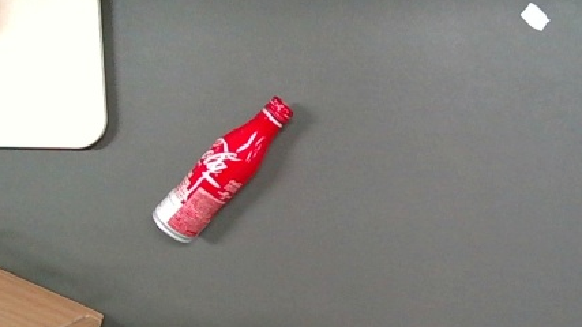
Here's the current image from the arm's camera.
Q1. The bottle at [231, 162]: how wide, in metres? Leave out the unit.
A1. 0.050

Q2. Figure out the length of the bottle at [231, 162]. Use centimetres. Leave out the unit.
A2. 19.1

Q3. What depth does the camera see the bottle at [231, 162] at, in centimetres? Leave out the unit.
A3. 54.7

